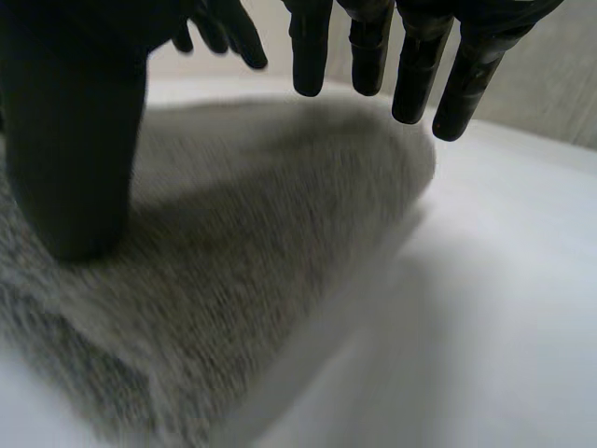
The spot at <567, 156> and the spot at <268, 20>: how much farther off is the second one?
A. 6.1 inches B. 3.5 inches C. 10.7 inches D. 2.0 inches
C
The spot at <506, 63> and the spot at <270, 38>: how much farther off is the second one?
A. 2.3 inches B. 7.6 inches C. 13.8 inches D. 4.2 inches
B
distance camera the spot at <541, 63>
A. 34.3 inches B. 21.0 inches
B
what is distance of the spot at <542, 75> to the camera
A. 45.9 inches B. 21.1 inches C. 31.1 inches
B
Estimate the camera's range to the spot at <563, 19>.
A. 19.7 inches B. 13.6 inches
A
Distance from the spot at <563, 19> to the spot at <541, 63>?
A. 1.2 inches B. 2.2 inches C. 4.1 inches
B
